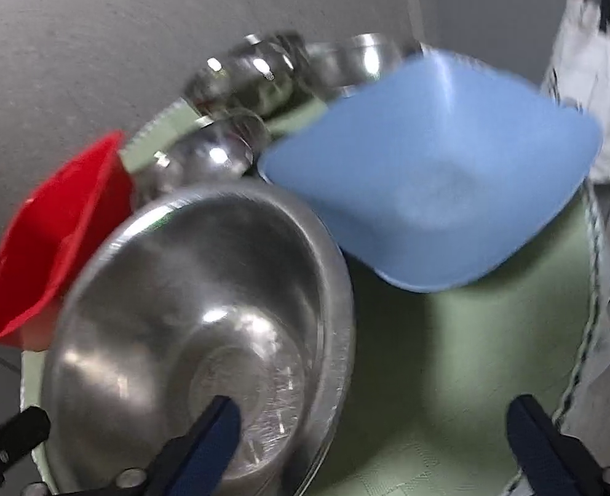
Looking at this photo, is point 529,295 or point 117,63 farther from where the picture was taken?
Point 117,63.

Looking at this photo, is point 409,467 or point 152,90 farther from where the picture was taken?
Point 152,90.

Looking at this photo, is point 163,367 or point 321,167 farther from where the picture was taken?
Point 321,167.

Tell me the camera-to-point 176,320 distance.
Around 23.8cm.

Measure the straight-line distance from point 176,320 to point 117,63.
Around 101.0cm.

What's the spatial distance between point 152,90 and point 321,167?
Around 98.9cm.

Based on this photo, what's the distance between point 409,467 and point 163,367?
Around 16.5cm.

